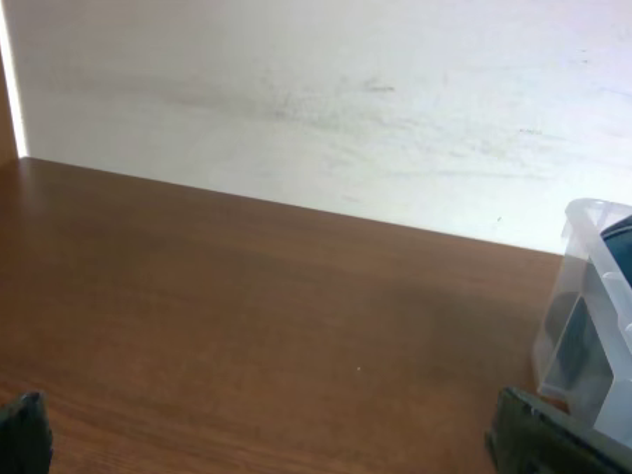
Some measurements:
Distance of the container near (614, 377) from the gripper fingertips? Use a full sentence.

The container near (614, 377) sits 24.7 cm from the gripper's fingertips.

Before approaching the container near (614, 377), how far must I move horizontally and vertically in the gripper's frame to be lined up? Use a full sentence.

To center the container near (614, 377) on the tool axis, the gripper moves 18.9 cm to the right and 10.0 cm down.

